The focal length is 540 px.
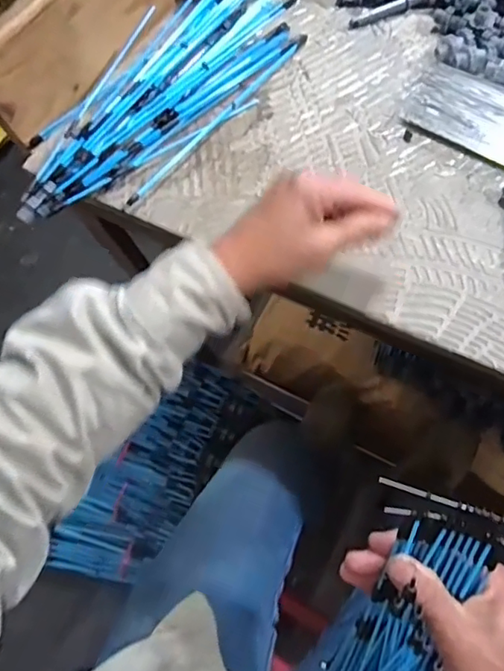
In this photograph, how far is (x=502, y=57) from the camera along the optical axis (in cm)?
45.6

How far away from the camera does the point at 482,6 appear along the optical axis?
0.47 meters

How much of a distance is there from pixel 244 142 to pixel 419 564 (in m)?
0.37

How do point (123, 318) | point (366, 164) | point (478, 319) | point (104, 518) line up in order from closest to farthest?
1. point (123, 318)
2. point (478, 319)
3. point (366, 164)
4. point (104, 518)

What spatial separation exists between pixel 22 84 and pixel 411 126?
13.60 inches

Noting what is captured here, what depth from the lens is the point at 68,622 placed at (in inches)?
40.76

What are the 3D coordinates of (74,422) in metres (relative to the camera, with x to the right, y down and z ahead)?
(-0.096, 0.046, 0.321)

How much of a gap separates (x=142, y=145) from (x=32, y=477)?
0.30 metres

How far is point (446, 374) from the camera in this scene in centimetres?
76.7

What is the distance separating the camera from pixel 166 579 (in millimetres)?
560

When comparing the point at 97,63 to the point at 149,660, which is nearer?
the point at 149,660

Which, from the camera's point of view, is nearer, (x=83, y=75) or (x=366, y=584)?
(x=366, y=584)

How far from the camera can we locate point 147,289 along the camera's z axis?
1.108ft

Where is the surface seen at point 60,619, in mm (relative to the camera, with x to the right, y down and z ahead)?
(-320, 483, 1035)

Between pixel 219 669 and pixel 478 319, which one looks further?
pixel 219 669

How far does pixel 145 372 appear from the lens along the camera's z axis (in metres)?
0.34

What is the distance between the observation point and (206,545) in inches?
21.96

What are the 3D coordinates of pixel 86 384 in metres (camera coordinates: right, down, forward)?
(-0.089, 0.025, 0.318)

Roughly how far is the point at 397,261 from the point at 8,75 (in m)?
0.36

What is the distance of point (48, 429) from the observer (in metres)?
0.32

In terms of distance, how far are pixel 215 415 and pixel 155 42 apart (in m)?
0.52

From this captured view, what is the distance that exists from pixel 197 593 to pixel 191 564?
0.03 m

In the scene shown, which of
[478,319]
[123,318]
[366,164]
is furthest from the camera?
[366,164]
